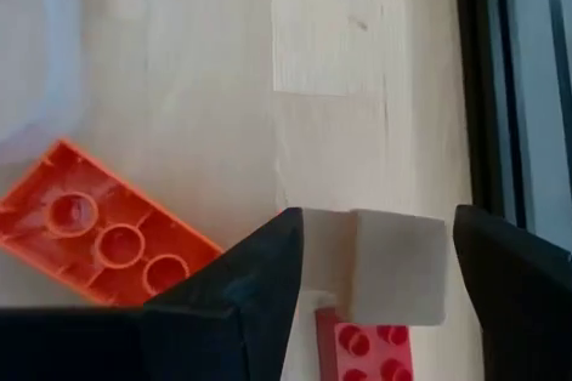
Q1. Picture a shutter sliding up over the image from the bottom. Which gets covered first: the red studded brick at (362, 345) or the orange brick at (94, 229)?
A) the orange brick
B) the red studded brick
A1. B

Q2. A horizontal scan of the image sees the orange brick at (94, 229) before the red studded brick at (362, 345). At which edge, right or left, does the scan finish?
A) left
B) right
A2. B

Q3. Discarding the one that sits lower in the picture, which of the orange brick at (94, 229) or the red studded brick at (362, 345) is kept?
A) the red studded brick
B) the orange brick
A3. B

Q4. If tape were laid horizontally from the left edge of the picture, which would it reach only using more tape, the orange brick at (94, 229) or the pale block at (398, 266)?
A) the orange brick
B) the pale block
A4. B

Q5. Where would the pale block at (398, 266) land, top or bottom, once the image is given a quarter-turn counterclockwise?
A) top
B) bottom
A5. A

